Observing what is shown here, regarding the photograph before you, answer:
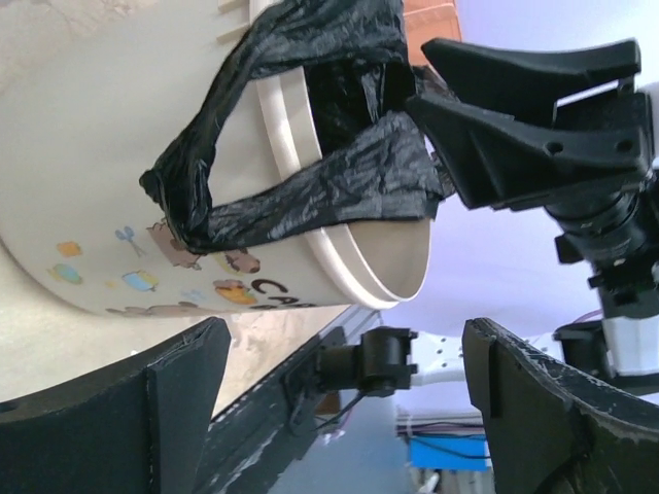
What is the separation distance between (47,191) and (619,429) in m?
0.293

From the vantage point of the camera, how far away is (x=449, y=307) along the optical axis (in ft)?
2.838

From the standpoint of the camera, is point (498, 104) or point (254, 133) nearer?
point (254, 133)

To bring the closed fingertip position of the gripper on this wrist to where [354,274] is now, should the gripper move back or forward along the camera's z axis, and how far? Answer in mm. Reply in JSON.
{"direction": "forward", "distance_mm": 77}

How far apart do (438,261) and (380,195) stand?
28.42 inches

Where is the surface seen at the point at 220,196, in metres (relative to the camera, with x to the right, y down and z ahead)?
(-0.050, -0.024, 0.214)

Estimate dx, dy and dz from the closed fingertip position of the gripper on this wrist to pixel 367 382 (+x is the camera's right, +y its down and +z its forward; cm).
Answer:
(4.3, 15.3, 43.3)

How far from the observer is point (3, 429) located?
6.5 cm

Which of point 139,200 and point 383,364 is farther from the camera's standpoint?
point 383,364

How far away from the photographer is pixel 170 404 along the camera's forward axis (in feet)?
0.364

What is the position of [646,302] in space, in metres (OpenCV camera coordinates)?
(0.246, 0.043, 0.318)

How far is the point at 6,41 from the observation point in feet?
1.108

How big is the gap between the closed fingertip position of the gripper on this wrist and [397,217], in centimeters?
4.6

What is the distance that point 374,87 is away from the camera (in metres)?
0.202

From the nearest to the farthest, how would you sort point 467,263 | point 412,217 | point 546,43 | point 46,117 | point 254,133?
1. point 412,217
2. point 254,133
3. point 46,117
4. point 546,43
5. point 467,263

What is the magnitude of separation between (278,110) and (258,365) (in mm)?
411

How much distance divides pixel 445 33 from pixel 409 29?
0.061 metres

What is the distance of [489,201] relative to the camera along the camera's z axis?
25.9 cm

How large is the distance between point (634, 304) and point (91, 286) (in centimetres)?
39.2

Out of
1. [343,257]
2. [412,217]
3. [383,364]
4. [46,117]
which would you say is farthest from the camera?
[383,364]

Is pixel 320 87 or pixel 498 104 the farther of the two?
pixel 498 104

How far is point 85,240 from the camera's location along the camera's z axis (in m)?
0.266

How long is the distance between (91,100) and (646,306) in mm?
399

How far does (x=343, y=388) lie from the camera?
0.624 meters

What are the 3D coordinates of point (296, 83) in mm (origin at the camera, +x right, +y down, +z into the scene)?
(-13, -67, 185)

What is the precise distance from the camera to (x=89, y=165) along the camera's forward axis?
0.245 m

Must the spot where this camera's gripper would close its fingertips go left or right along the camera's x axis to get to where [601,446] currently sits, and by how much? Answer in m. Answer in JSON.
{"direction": "right", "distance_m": 0.032}
